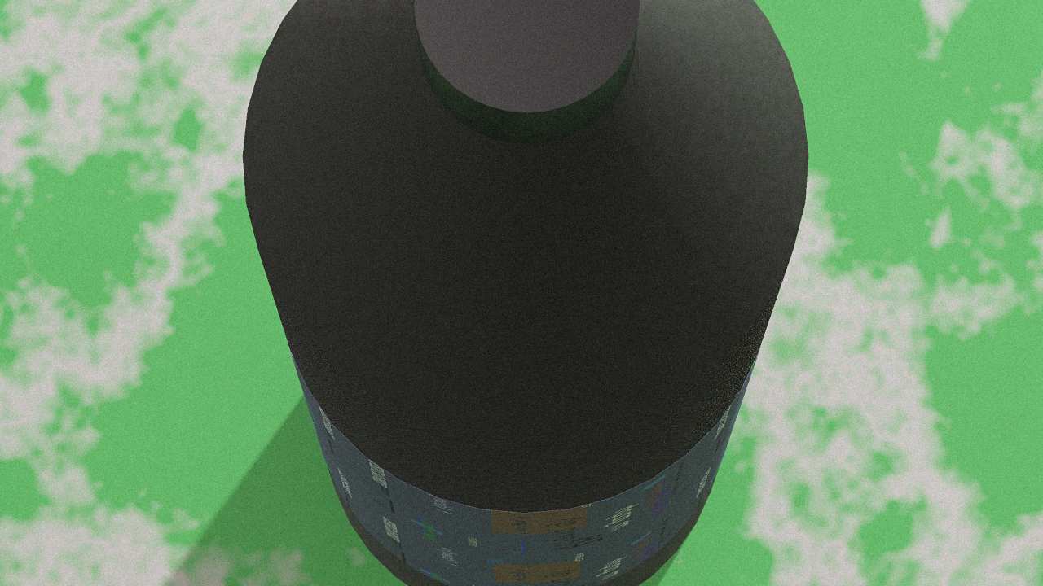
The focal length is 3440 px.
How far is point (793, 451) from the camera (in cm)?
76.0
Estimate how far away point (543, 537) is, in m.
0.630
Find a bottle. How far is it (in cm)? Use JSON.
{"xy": [525, 266], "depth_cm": 49.5}
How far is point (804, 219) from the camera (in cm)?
77.1
